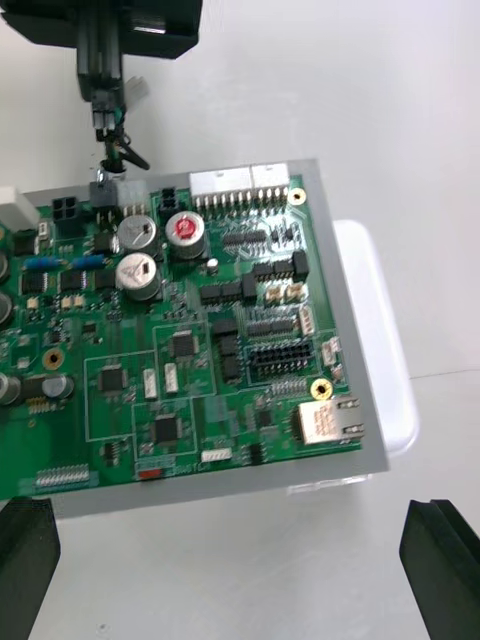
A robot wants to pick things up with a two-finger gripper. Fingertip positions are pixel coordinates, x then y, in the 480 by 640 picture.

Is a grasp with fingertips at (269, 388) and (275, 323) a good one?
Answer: Yes

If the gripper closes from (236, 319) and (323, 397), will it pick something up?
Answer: No

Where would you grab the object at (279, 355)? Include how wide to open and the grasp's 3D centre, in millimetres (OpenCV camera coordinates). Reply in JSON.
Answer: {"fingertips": [[276, 324], [278, 386]], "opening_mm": 28, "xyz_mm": [19, 15, 176]}

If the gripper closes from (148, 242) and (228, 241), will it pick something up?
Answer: No

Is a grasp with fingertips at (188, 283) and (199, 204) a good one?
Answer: Yes

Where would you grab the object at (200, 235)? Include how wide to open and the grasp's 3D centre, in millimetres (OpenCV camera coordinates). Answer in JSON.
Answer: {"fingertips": [[188, 191], [199, 295]], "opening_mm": 56, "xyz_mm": [-20, -39, 190]}

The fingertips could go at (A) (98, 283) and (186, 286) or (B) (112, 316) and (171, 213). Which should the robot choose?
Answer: A

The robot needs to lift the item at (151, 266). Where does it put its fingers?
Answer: [[102, 225], [177, 308]]

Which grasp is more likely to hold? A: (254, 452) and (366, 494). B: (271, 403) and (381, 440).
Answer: B

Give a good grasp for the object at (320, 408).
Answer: [[319, 376], [333, 470]]

